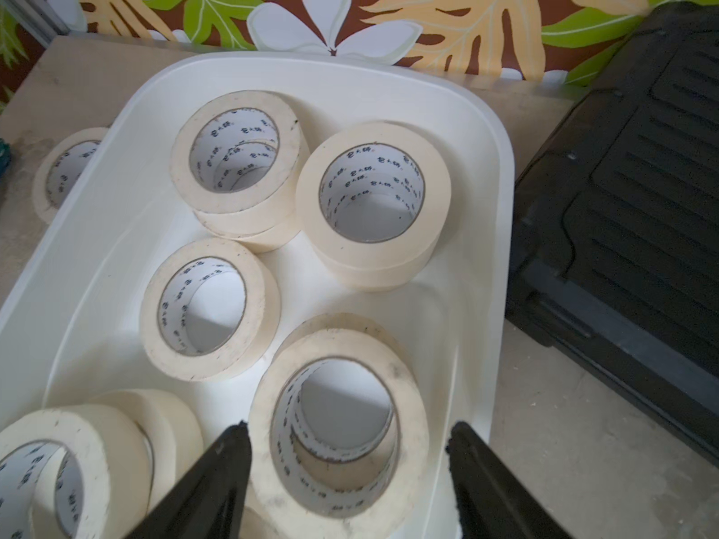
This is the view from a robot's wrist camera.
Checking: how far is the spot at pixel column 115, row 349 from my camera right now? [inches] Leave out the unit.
10.8
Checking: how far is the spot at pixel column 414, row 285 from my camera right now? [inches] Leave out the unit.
10.9
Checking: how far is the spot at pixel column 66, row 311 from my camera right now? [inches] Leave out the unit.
9.3
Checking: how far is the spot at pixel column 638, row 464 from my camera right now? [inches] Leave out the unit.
9.1
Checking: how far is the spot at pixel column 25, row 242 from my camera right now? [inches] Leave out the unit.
13.1
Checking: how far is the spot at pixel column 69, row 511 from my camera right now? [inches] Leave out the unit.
8.7
